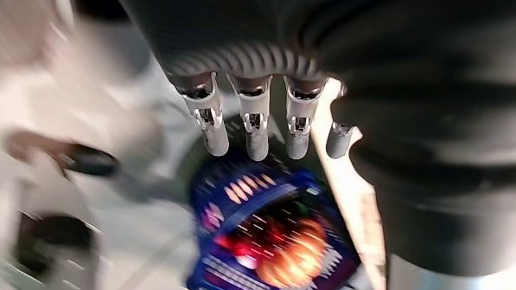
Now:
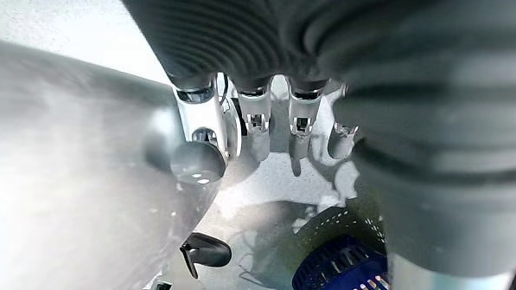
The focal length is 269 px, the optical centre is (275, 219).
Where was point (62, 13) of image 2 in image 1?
out of view
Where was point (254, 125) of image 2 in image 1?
on the gripper
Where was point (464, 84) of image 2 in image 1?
on the gripper
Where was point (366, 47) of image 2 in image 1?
on the gripper
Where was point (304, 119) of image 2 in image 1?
on the gripper
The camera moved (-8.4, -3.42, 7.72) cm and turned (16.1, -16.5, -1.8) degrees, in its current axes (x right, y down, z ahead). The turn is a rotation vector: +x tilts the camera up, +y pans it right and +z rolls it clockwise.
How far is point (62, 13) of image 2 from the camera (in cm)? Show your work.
Same point in image 1: out of view, so can't triangulate
Depth by eye ≈ 47.7 cm
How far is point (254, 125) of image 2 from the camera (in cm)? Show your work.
Same point in image 1: it moves with the camera, so can't triangulate
Depth by eye ≈ 14.5 cm
